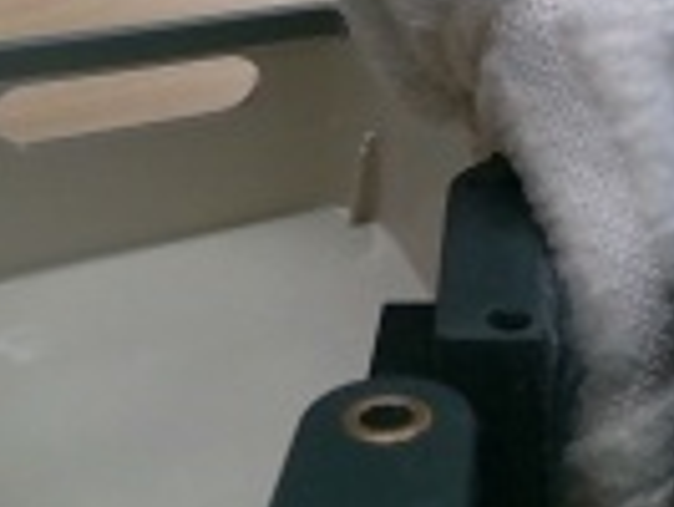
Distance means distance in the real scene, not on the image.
Measure the spot at pixel [306, 68] to the spot at pixel [407, 195], straight line. No need to be exact. Answer: 0.06 metres.
what depth is the spot at pixel [539, 463] at
No need to be exact. Answer: 0.08 metres.
Tell me the distance between the spot at pixel [489, 12] and the spot at pixel [2, 250]. No need to be exact. Answer: 0.31 metres.
How far away does the spot at pixel [306, 68] sit from the point where this was shot? No need to be exact. Answer: 0.38 metres.
Looking at this photo, what's the depth of the spot at pixel [635, 58]? No need to be exact. Answer: 0.09 metres.
how about the spot at pixel [2, 250], is it farther than 0.2 metres from the camera
Write 1 for yes and 0 for no. Answer: 1
Please report how much more distance separates the camera from the spot at pixel [407, 195] than from the spot at pixel [489, 12]. No need to be exact. Answer: 0.30 metres.
